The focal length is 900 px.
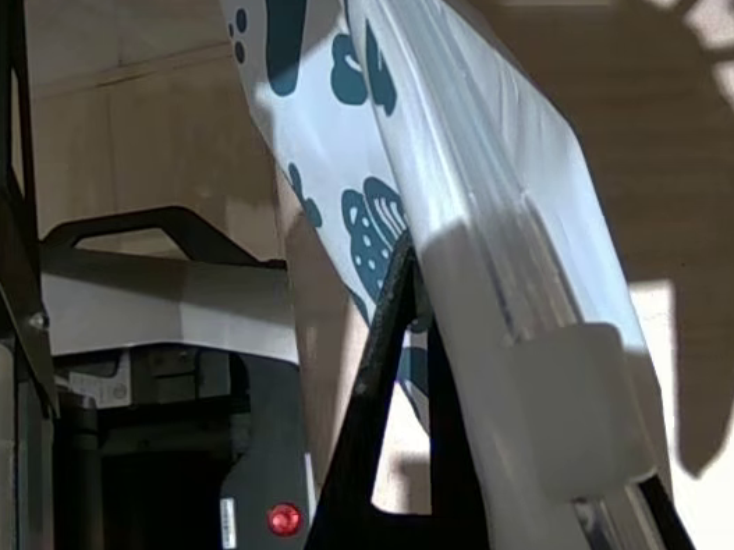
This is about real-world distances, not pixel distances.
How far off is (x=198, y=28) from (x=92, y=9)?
6.37 inches

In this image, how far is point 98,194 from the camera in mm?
1114

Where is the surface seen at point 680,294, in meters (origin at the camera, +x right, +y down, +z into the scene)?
(0.084, 0.005, 0.238)

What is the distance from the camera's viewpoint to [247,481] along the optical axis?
0.782 meters

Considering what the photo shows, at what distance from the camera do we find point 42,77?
1.189 metres

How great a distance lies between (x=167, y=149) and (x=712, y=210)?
3.069ft

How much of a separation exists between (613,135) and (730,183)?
0.112 feet

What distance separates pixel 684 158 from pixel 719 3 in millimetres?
48

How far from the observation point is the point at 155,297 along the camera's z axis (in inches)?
32.21

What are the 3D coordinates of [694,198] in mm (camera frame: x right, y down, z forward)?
(89, -21, 243)

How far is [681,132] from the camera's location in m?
0.248

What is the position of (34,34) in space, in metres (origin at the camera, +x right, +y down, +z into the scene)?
(-0.441, -0.322, 1.209)

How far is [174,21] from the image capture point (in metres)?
1.153

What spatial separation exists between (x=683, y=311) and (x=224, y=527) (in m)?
0.617

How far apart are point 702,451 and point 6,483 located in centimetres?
31.8

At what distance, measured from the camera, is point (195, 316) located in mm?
804

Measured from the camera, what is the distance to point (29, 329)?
459 millimetres

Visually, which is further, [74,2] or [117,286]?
[74,2]

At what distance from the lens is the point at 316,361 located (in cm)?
25.8

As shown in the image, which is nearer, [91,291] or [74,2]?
[91,291]
